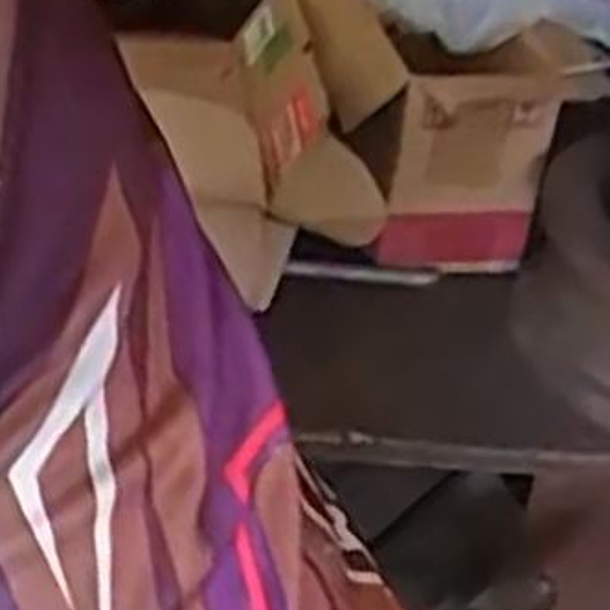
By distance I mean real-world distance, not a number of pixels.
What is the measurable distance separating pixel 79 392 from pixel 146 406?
0.56 inches

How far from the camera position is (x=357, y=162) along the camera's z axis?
0.791m

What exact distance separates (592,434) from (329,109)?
25.0cm

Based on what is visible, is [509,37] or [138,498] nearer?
[138,498]

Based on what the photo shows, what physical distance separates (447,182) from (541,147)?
72 mm

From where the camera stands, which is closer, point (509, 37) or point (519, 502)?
point (509, 37)

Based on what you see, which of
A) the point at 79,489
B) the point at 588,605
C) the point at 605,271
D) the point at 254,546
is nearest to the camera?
the point at 79,489

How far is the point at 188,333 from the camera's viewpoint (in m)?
0.244

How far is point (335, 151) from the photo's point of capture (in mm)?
808

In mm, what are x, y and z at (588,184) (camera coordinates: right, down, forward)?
(168, -71, 822)

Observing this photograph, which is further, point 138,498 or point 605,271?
point 605,271

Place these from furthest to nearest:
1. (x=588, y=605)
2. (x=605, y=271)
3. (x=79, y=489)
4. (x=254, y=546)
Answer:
1. (x=588, y=605)
2. (x=605, y=271)
3. (x=254, y=546)
4. (x=79, y=489)

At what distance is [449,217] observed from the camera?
0.890 meters

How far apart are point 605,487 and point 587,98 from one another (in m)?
0.287

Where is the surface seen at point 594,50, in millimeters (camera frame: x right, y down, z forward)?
(188, -165, 908)

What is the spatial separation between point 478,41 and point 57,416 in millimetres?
708

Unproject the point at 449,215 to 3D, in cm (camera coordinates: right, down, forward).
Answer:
(9.3, -5.7, 89.1)

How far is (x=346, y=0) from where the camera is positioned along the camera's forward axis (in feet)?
3.001

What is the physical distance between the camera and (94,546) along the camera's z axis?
224 mm

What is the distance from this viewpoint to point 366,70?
33.36 inches

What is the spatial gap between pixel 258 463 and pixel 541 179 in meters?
0.641

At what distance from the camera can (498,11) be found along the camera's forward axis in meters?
0.870

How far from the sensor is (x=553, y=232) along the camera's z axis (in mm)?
842
